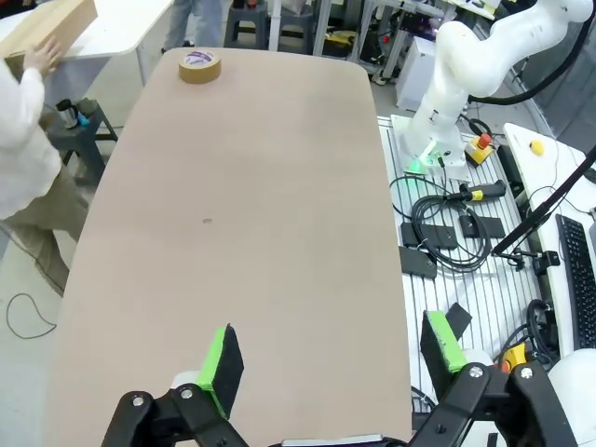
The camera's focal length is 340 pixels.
<question>Quick sanity check: the spot at [486, 105] more than 4 feet out from the camera?</question>
<answer>Yes.</answer>
<question>When you look at this photo, can you tell me which of the two, the spot at [369, 390] or the spot at [54, 116], is positioned farther away from the camera that took it?</question>
<answer>spot at [54, 116]</answer>
<question>Determine whether the spot at [82, 90] or the spot at [94, 156] is closer to the camera.</question>
<answer>spot at [94, 156]</answer>
<question>Estimate depth: the spot at [89, 144]. In feet, please.</question>
<answer>4.5</answer>
<question>If I'm looking through this camera, how far away is the spot at [238, 170]? In feet, please.</question>
<answer>2.1</answer>
